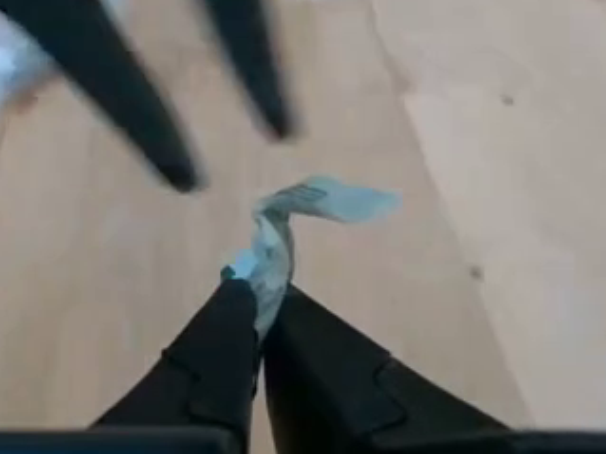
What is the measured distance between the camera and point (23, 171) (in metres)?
0.266

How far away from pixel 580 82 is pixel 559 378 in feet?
0.417

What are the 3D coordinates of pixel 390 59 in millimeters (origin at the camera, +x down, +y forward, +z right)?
(-74, 281, 38)

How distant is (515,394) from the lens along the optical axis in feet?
0.590

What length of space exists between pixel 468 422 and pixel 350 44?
25.2cm

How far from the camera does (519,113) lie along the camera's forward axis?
0.817 ft

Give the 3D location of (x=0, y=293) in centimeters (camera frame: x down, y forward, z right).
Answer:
(2.6, 22.2, -11.6)

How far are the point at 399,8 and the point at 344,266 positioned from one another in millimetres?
156

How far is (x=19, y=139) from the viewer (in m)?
0.283

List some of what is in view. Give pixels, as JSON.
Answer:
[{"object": "sachet", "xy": [259, 261]}]

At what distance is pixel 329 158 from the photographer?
247mm

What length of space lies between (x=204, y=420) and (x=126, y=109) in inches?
1.53

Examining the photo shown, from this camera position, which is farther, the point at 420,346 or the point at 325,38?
the point at 325,38

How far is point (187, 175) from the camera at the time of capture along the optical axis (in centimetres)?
7.9

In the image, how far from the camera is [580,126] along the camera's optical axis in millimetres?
241

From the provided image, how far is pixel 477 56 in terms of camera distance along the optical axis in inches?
10.79

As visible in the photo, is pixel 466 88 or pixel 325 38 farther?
pixel 325 38

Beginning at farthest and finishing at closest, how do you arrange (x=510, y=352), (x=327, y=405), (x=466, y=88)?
(x=466, y=88)
(x=510, y=352)
(x=327, y=405)
